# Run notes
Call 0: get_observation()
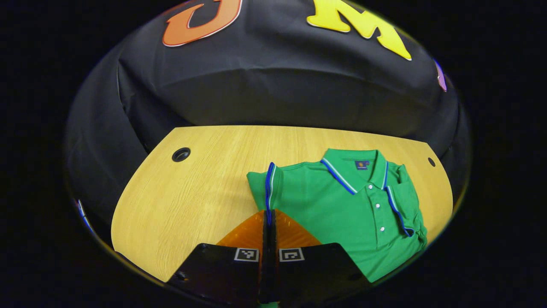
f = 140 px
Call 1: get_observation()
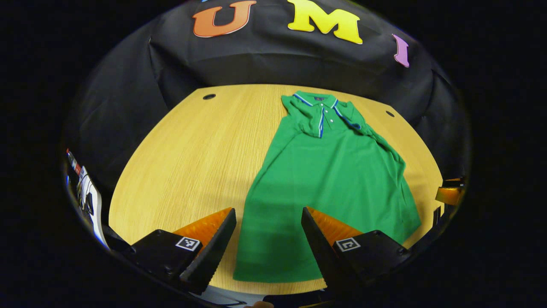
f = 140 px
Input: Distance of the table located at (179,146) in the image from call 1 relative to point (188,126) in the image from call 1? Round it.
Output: approximately 0.09 metres
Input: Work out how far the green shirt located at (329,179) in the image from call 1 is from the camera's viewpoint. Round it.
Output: approximately 0.21 metres
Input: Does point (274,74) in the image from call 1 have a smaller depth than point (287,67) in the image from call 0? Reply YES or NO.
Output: NO
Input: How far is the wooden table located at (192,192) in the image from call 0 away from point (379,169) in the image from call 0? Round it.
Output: approximately 0.38 metres
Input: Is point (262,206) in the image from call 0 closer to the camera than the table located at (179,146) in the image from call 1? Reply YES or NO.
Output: YES
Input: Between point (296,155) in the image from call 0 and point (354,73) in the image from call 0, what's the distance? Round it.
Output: approximately 0.28 metres
